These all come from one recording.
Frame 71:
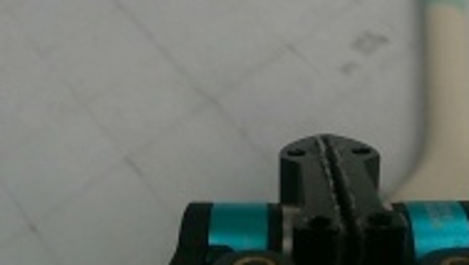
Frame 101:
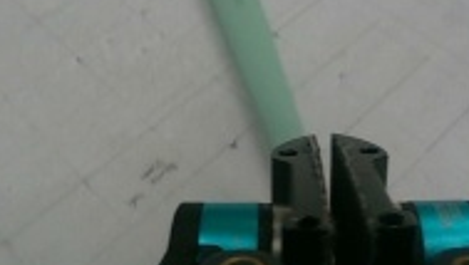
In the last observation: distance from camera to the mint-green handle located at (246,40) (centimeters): 16.4
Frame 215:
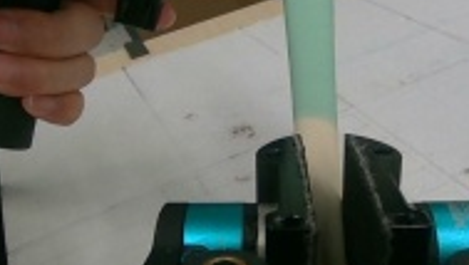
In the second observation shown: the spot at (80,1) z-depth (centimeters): 18.0
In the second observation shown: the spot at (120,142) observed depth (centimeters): 14.9
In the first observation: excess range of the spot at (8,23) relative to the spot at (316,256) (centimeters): 7.2
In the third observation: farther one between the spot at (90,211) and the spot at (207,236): spot at (90,211)
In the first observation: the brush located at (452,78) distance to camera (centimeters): 12.6
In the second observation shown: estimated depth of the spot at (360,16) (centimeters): 16.7
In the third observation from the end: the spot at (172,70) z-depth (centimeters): 13.3
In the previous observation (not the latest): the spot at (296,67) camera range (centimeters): 15.8
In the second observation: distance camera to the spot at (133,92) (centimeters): 15.8
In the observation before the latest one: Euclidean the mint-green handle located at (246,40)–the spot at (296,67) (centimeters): 1.8
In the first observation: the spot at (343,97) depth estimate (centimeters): 12.5
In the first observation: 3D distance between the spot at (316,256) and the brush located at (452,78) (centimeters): 7.2
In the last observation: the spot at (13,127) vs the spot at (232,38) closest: spot at (13,127)
